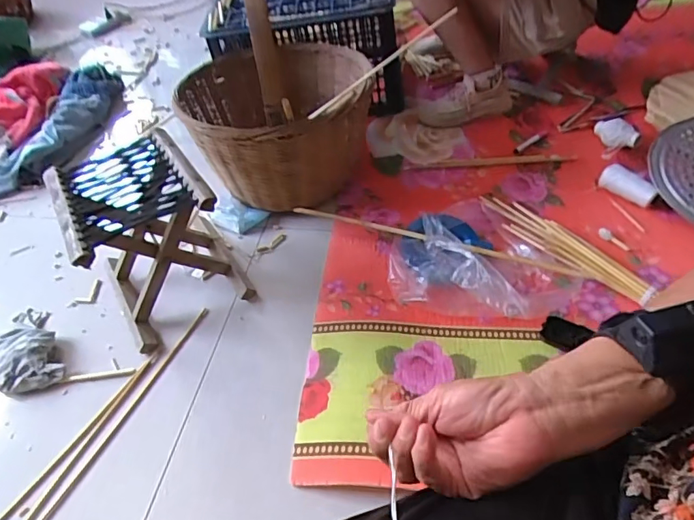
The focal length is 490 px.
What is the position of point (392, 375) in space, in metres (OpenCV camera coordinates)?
(0.071, 0.181, 0.773)

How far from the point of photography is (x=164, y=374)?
2.720 feet

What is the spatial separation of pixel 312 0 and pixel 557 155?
0.63 meters

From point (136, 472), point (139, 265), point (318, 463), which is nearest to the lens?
point (318, 463)

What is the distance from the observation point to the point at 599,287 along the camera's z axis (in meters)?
0.85

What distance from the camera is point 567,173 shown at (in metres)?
1.06

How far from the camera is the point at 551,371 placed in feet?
1.05

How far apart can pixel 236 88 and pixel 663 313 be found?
1.02 metres

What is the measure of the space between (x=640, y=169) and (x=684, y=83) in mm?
332

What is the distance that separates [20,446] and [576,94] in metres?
1.38

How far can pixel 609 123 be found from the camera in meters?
1.10

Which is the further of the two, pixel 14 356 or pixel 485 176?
pixel 485 176

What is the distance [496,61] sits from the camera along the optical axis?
124.9cm

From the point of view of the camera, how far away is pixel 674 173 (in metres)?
0.97

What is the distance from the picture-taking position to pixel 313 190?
3.263 ft

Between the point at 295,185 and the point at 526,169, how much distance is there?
50.7cm

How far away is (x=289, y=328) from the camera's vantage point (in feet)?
2.92

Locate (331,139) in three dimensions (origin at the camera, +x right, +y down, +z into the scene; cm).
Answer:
(-2.8, -22.4, 91.4)

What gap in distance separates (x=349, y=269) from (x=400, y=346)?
21.1cm

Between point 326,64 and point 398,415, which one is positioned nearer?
point 398,415

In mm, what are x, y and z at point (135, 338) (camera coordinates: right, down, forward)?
(-371, 138, 867)

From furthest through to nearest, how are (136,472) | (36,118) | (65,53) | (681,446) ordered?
(65,53), (36,118), (136,472), (681,446)

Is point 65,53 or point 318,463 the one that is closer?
point 318,463
